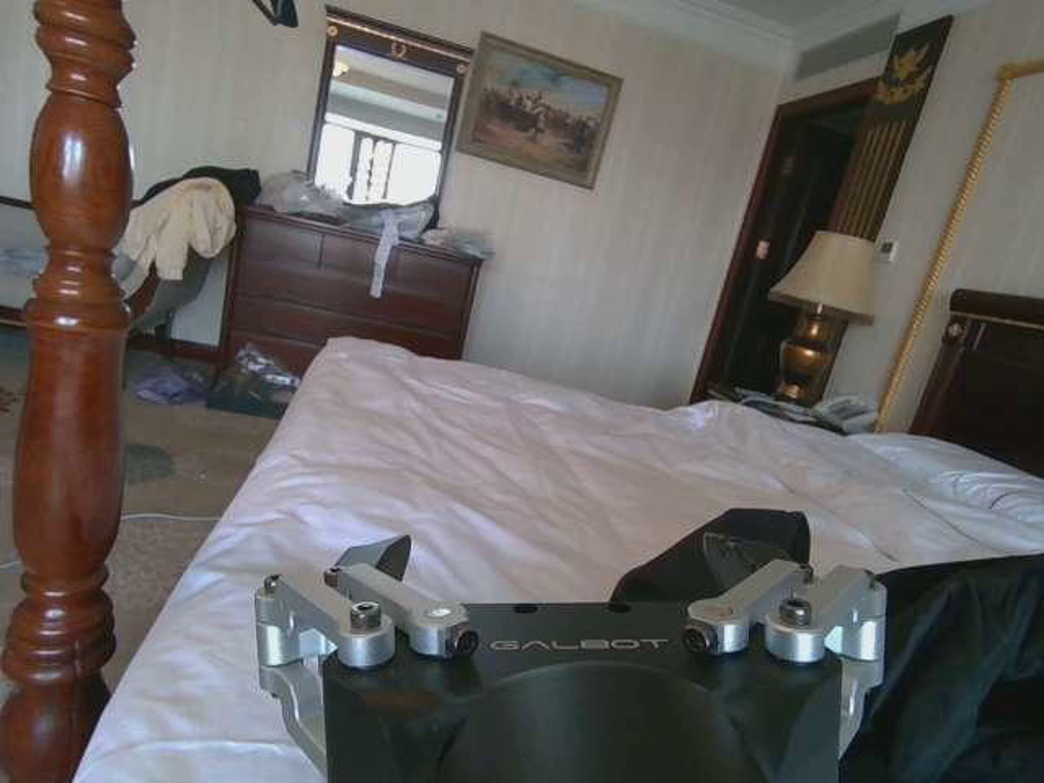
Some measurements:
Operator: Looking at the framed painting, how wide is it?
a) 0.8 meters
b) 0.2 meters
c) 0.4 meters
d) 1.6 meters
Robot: a
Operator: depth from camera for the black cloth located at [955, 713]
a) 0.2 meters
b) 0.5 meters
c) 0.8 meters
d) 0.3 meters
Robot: b
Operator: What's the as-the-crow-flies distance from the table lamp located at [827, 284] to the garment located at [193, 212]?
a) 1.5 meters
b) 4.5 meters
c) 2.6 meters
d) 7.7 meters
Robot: c
